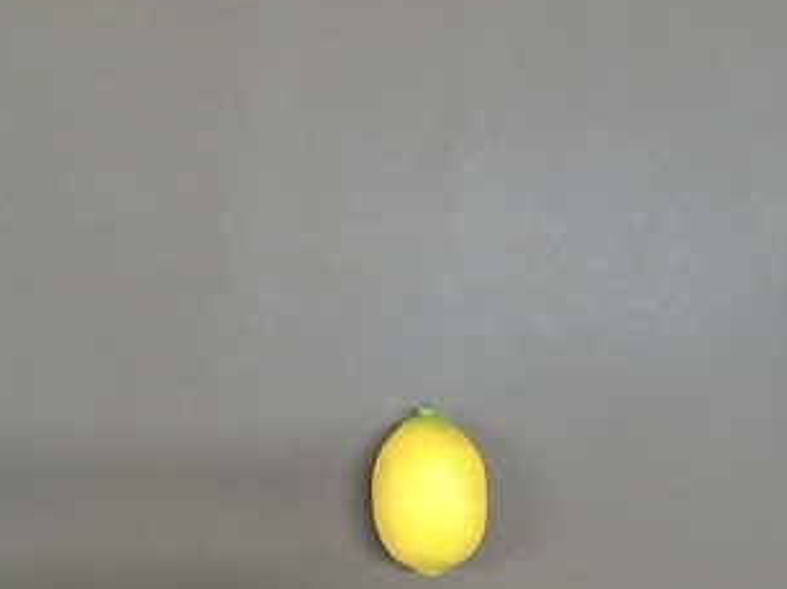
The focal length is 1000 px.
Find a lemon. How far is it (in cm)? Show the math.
Position in the image: (429, 492)
Edge pixels: (430, 408), (430, 574)
Size in the image = 574 − 408 = 166 px
Actual size ≈ 9.4 cm
Distance = focal length × actual size ÷ size in the image = 1000 × 9.4 ÷ 166 = 56.6 cm
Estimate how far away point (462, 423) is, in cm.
59.2
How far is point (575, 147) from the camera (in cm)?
58.1
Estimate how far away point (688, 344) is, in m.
0.590
